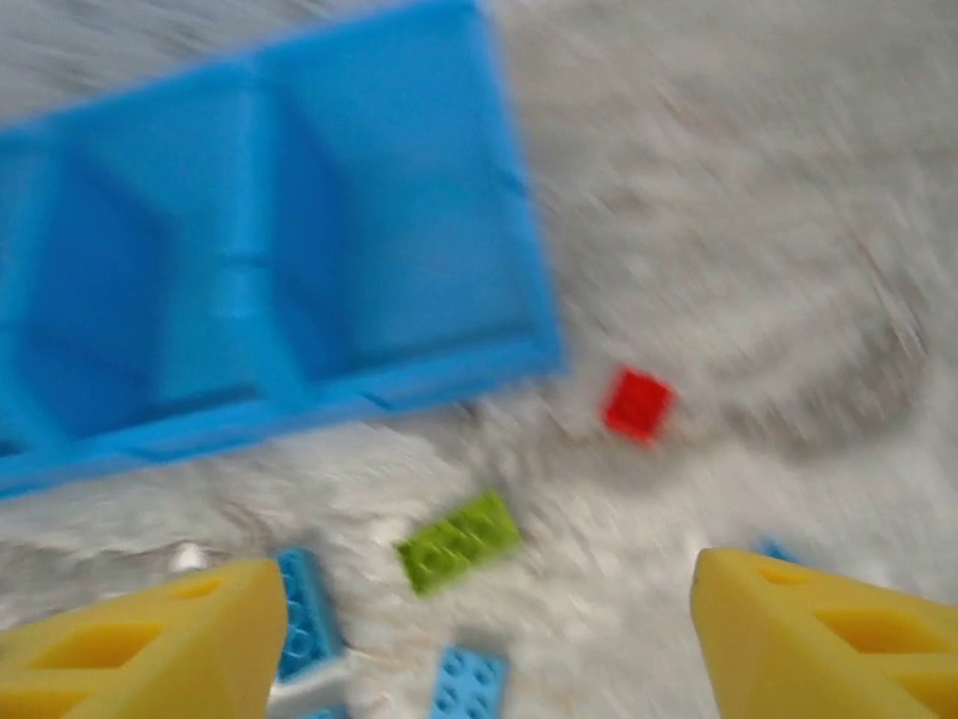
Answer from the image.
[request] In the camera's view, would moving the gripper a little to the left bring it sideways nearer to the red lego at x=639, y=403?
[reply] no
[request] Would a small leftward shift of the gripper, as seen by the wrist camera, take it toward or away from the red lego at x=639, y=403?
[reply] away from
